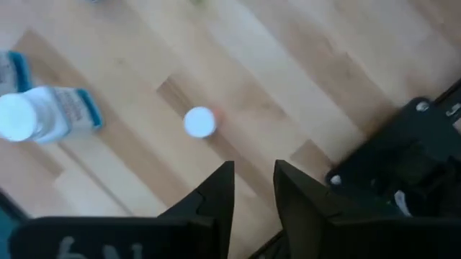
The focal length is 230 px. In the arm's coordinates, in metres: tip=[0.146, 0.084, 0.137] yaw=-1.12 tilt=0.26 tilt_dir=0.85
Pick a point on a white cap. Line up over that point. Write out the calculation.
White cap: at (199, 119)
Where the gripper would land: (258, 131)
Error right in the image ≈ -0.053 m
Error up in the image ≈ 0.018 m
Image right, in the arm's axes = (cos(yaw), sin(yaw)) = (cos(-1.12), sin(-1.12)) = (0.436, -0.900)
Image up, in the arm's axes = (-sin(yaw), cos(yaw)) = (0.900, 0.436)
Move = error right * image right + error up * image up = -0.053 * (0.436, -0.900) + 0.018 * (0.900, 0.436) = (-0.007, 0.056) m
Target = tip + move = (0.146, 0.084) + (-0.007, 0.056) = (0.139, 0.140) m
Distance to move = sqrt((-0.007)^2 + 0.056^2) = 0.056 m
Already lined up (within 0.02 m)? 0.056 >= 0.02, so no
